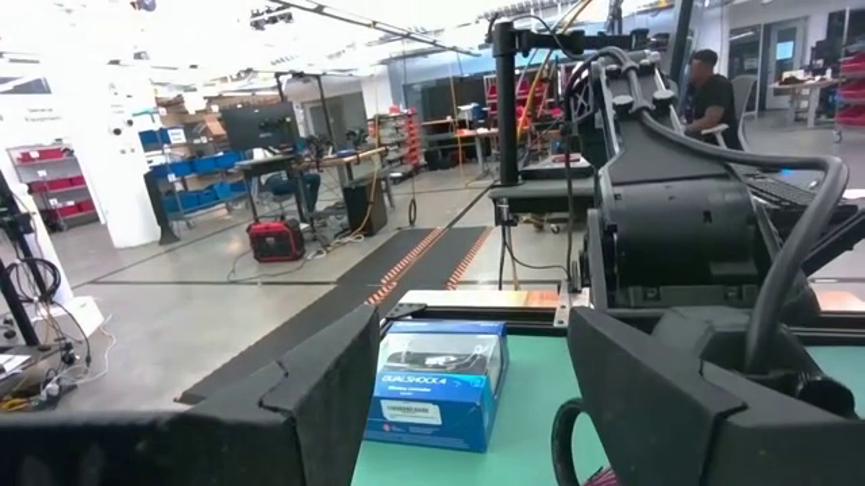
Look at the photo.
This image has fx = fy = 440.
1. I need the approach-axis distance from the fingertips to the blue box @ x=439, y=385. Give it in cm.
~32.7 cm
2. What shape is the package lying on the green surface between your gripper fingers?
It is a rectangular box.
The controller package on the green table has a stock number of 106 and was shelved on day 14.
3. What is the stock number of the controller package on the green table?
The controller package's stock number is 106.
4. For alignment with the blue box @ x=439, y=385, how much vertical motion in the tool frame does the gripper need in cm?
27.0 cm down
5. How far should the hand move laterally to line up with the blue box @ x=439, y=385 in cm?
0.7 cm to the left
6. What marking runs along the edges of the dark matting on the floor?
The edges have orange and black diagonal hazard stripes.
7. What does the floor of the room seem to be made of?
Polished concrete
